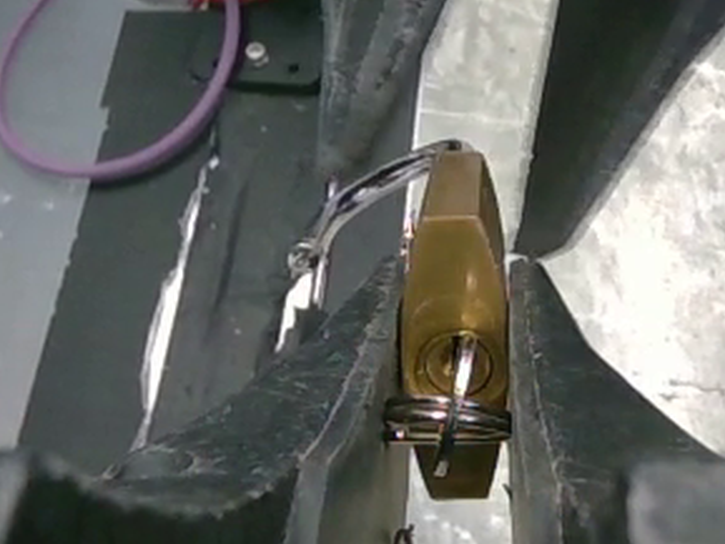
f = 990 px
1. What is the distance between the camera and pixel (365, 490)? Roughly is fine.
It's roughly 10cm from the lens.
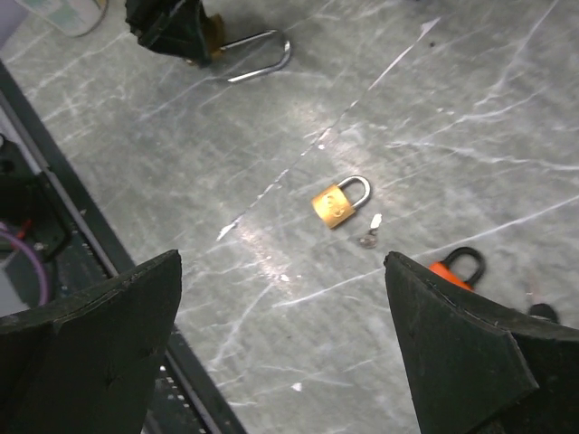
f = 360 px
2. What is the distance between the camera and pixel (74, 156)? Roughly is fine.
It's roughly 48cm from the lens.
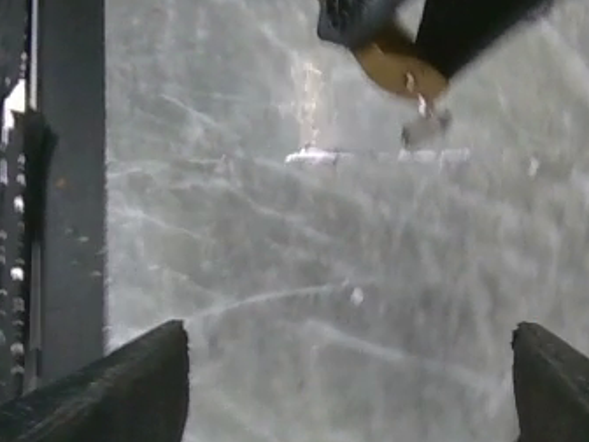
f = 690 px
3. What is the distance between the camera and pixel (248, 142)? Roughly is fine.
It's roughly 41cm from the lens.
